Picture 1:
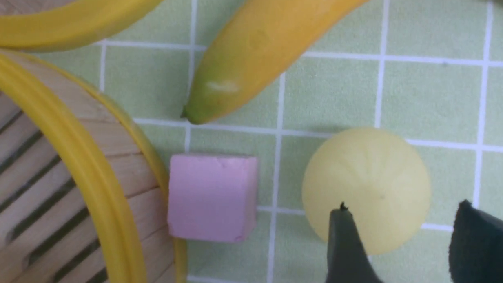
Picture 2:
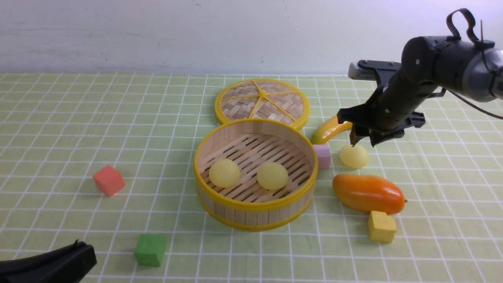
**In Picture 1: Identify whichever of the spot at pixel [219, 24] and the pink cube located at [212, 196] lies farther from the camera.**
Looks like the spot at pixel [219, 24].

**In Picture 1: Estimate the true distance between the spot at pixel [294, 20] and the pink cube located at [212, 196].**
The distance is about 83 millimetres.

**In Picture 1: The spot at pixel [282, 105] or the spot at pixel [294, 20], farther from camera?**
I'd go with the spot at pixel [282, 105].

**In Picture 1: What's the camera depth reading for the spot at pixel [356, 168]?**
I'd say 155 millimetres.

